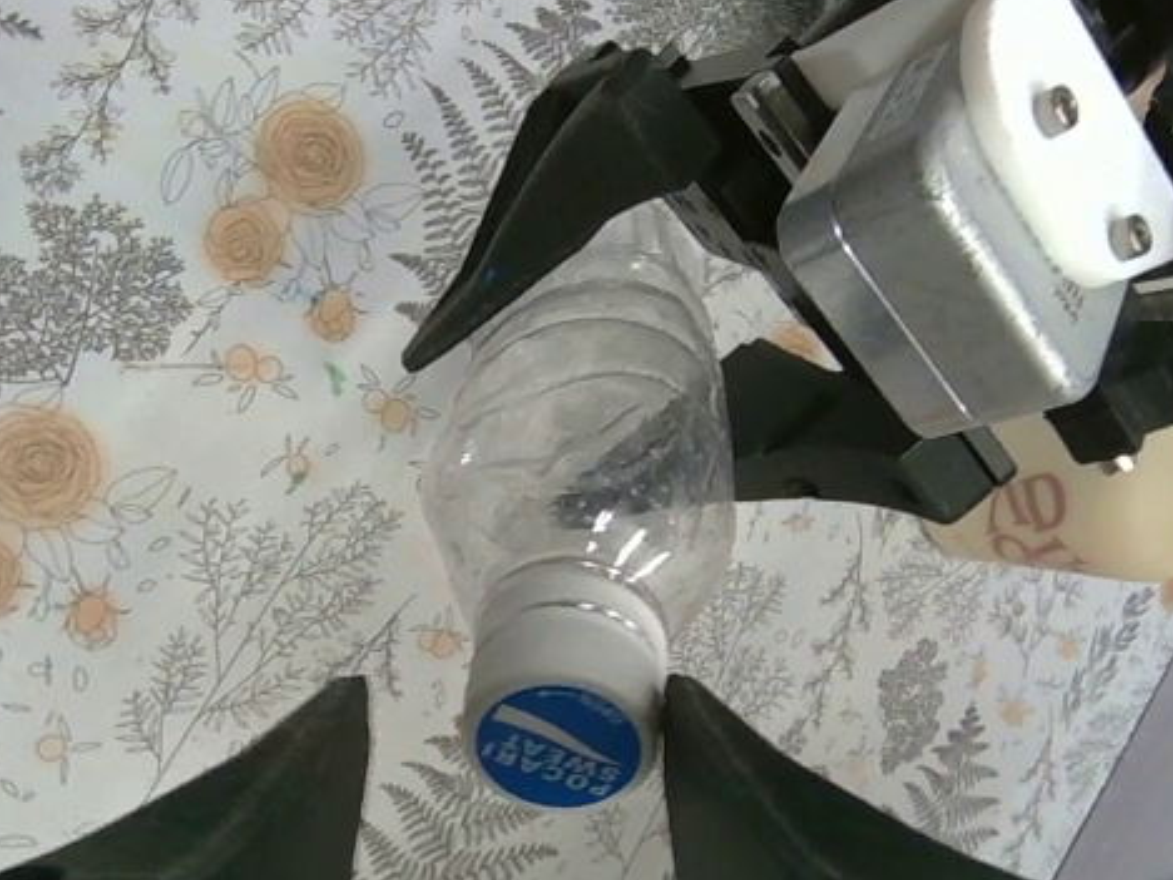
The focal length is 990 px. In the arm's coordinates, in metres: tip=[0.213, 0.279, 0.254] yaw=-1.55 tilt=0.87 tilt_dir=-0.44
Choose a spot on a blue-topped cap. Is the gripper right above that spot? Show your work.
Blue-topped cap: at (562, 720)
Where the gripper would land: (513, 699)
Offset right in the picture ≈ 0.001 m
Offset up in the picture ≈ 0.000 m
Picture right, in the arm's axes = (cos(yaw), sin(yaw)) = (cos(-1.55), sin(-1.55)) = (0.021, -1.000)
Picture up, in the arm's axes = (-sin(yaw), cos(yaw)) = (1.000, 0.021)
Move = offset right × picture right + offset up × picture up = 0.001 × (0.021, -1.000) + 0.000 × (1.000, 0.021) = (0.000, -0.001) m
Target = tip + move = (0.213, 0.279) + (0.000, -0.001) = (0.213, 0.278) m
Distance to move = √(0.000² + (-0.001)²) = 0.001 m
Lined up (within 0.02 m)? 0.001 < 0.02, so yes
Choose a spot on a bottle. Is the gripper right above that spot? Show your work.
Bottle: at (585, 475)
Where the gripper would land: (513, 699)
Offset right in the picture ≈ 0.024 m
Offset up in the picture ≈ 0.034 m
Picture right, in the arm's axes = (cos(yaw), sin(yaw)) = (cos(-1.55), sin(-1.55)) = (0.021, -1.000)
Picture up, in the arm's axes = (-sin(yaw), cos(yaw)) = (1.000, 0.021)
Move = offset right × picture right + offset up × picture up = 0.024 × (0.021, -1.000) + 0.034 × (1.000, 0.021) = (0.035, -0.023) m
Target = tip + move = (0.213, 0.279) + (0.035, -0.023) = (0.248, 0.256) m
Distance to move = √(0.035² + (-0.023)²) = 0.042 m
Lined up (within 0.02 m)? 0.042 ≥ 0.02, so no
